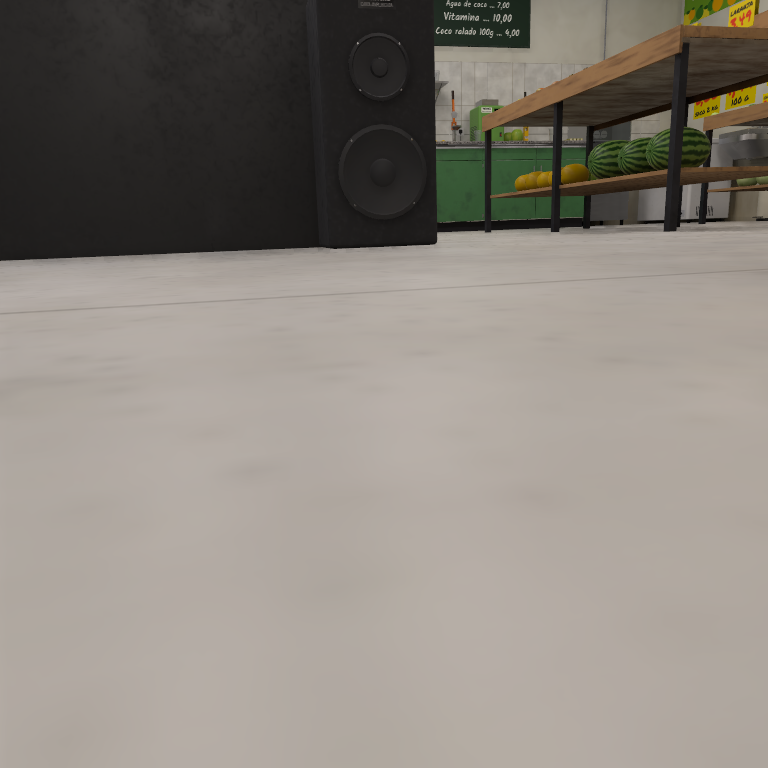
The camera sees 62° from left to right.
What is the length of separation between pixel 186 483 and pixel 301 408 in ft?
0.231

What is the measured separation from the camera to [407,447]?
18.4 centimetres

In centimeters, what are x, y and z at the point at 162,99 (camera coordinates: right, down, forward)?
(-76.0, -97.7, 219.8)

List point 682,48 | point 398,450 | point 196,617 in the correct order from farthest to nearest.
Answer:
point 682,48 > point 398,450 > point 196,617

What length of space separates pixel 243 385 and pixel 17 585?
0.502 ft

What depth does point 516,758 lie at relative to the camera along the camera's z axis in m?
0.075

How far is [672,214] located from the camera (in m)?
2.923

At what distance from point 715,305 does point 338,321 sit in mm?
266

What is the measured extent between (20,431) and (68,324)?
0.968 feet

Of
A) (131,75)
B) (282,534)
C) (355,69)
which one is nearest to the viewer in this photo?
(282,534)

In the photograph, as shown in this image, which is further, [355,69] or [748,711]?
[355,69]

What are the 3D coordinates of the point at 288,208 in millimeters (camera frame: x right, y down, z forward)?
(-354, -650, 2371)

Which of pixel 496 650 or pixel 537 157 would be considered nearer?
pixel 496 650

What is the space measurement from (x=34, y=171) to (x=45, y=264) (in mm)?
662

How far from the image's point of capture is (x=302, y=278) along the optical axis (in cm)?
85.7

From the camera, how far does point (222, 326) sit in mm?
438

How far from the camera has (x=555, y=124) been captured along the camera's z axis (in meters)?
3.854

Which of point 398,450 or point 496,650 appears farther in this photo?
point 398,450

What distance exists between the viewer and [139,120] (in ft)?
7.205

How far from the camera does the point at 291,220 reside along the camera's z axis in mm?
2383

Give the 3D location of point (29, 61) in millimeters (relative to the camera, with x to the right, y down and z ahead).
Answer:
(-1155, -1051, 2086)

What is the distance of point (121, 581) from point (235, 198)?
2367 mm

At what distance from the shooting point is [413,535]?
0.430 feet
